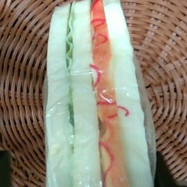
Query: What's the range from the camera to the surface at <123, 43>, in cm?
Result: Roughly 14.6 cm from the viewpoint.
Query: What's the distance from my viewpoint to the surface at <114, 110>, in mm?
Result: Somewhere near 132 mm.
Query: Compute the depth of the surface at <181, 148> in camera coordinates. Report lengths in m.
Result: It's roughly 0.223 m from the lens.
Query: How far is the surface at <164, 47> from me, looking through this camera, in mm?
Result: It's 202 mm away.
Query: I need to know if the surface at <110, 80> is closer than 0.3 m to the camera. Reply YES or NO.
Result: YES.
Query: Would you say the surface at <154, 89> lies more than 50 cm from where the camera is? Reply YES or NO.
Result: NO.
